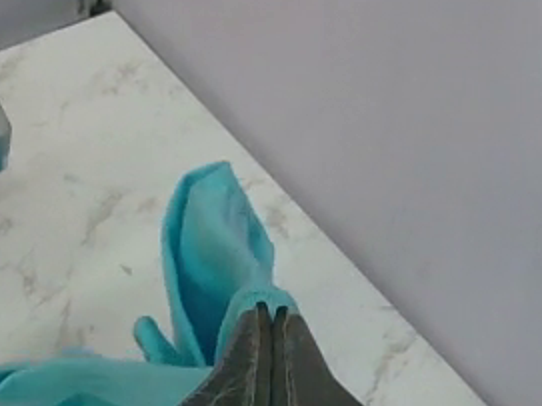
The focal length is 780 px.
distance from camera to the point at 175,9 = 78 cm
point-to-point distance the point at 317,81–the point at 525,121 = 20 cm
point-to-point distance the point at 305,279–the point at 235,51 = 22 cm
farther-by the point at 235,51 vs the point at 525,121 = 23 cm
